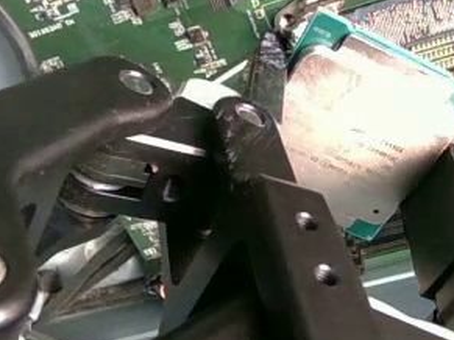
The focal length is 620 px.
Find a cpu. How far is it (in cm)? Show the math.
Pixel: (368, 133)
Endpoints: (289, 57), (426, 171)
Size in the image = sqrt((426 - 289)**2 + (171 - 57)**2) = 178 px
Physical size ~ 4.2 cm
Depth = focal length * physical size / size in the image = 620 * 4.2 / 178 = 14.6 cm
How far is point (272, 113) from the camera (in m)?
0.130
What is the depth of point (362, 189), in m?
0.149
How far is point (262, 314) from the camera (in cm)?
7.9
